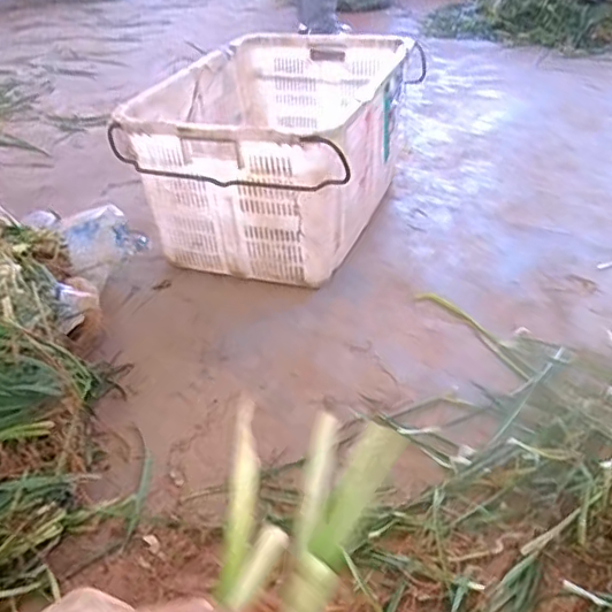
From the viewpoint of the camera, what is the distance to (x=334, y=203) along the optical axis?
1.249m

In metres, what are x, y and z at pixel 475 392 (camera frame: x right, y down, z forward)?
(0.279, 0.143, 1.075)

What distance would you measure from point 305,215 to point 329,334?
0.763 ft

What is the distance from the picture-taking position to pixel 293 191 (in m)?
1.233

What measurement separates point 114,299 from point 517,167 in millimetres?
1153

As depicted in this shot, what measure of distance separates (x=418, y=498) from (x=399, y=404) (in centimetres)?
20.1

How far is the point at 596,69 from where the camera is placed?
244.3 centimetres

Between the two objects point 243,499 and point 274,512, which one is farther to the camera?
point 274,512

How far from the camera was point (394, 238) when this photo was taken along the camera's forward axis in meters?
1.517

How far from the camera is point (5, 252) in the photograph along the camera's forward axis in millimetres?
950

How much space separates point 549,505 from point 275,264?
71.7 cm

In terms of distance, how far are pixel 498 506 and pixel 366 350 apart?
1.242 feet

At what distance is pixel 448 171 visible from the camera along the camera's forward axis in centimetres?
181.4

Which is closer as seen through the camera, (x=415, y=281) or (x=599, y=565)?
(x=599, y=565)

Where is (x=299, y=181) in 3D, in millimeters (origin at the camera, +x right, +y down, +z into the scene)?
(-12, -231, 1211)

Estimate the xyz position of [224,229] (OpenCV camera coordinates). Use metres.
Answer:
(-0.168, -0.158, 1.353)

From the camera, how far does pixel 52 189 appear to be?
1.886m

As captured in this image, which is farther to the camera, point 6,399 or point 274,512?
point 274,512

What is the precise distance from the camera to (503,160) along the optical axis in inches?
73.65

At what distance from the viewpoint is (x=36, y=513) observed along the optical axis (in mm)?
831

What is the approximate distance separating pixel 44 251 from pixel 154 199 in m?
0.266

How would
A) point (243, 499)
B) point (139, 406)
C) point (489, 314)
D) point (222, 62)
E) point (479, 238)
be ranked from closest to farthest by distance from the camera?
point (243, 499), point (139, 406), point (489, 314), point (479, 238), point (222, 62)

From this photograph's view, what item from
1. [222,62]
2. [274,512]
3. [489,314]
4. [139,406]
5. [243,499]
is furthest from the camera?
[222,62]
